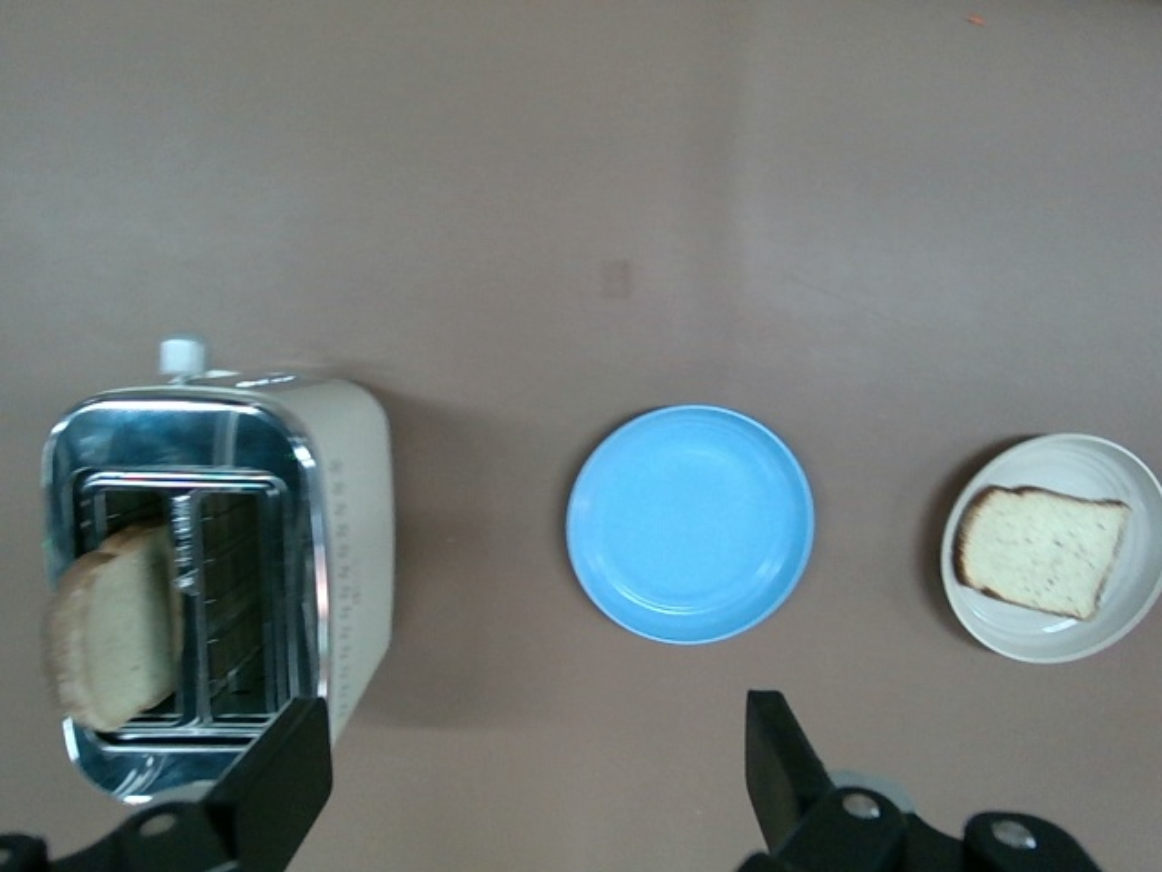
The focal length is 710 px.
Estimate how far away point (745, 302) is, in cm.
56.3
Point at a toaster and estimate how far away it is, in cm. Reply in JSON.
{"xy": [264, 471], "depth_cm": 38.3}
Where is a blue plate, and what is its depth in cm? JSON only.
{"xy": [692, 513], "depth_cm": 58.0}
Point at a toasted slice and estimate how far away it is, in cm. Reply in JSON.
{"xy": [1039, 549], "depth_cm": 58.6}
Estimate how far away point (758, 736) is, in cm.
13.5
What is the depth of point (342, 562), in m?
0.424
